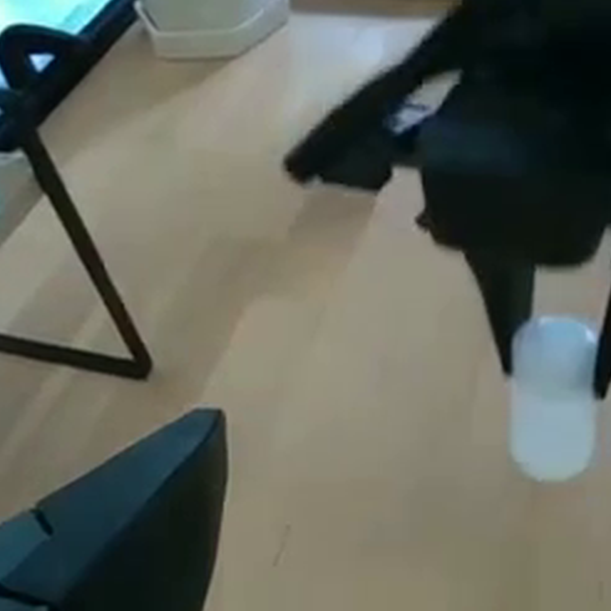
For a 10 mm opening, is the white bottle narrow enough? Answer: no
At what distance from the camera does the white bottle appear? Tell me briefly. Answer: The camera sees the white bottle at a depth of 308 mm.
